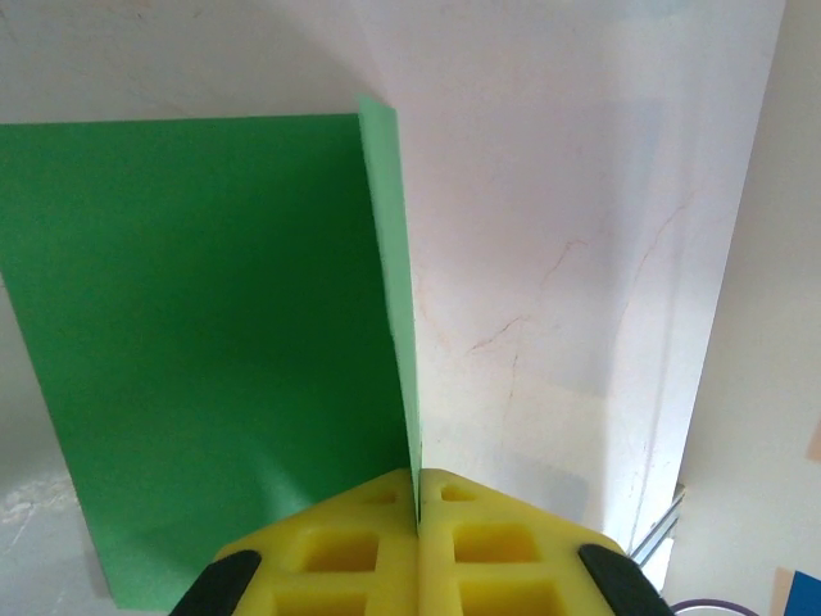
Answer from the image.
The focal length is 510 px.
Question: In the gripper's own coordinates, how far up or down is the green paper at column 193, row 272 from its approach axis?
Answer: The gripper should go 3.4 cm up.

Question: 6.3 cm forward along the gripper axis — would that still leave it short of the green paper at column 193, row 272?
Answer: no

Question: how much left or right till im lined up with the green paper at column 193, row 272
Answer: Estimate: 4.6 cm left.

